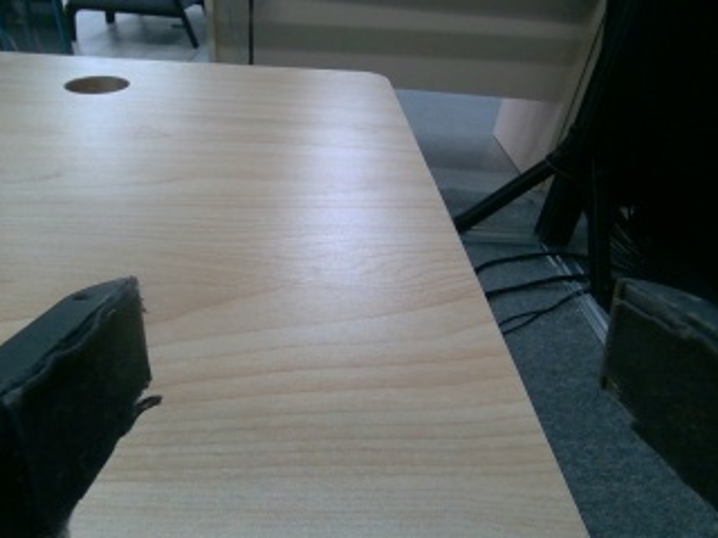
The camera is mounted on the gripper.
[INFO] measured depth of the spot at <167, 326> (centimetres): 17.7
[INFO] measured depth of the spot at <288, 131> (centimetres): 33.9
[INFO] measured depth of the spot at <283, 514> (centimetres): 12.7
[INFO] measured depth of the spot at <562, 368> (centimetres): 107.2
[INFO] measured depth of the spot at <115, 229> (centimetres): 22.3
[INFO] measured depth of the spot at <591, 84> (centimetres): 124.1
